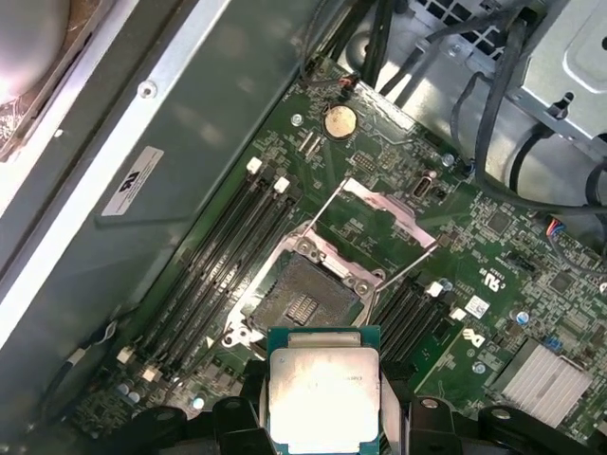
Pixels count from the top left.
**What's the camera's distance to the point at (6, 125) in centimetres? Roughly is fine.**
27 cm

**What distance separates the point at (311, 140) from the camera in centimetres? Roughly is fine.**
25 cm

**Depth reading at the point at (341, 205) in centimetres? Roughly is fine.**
25 cm

